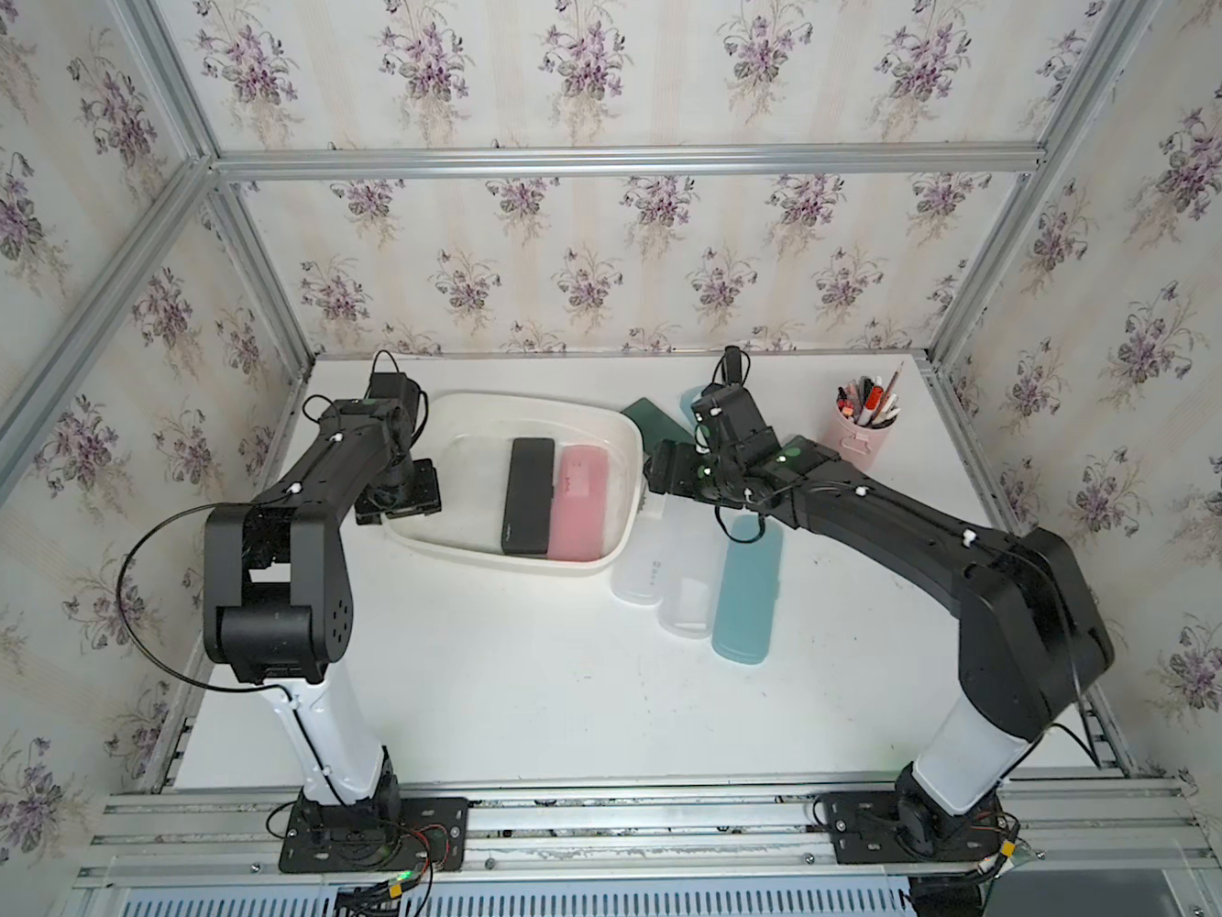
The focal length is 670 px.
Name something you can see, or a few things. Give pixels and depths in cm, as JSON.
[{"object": "black pencil case", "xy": [529, 493], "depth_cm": 101.6}, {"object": "pink pencil case", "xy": [579, 484], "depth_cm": 103.8}, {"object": "aluminium rail frame", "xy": [538, 862], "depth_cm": 73.5}]
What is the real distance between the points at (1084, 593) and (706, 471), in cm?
37.2
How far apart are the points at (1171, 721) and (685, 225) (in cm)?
91.1
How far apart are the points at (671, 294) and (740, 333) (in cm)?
16.2
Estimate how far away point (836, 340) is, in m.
1.263
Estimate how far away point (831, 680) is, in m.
0.866
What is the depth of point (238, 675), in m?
0.518
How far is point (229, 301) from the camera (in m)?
1.049
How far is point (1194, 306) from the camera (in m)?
0.776
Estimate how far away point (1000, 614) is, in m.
0.454
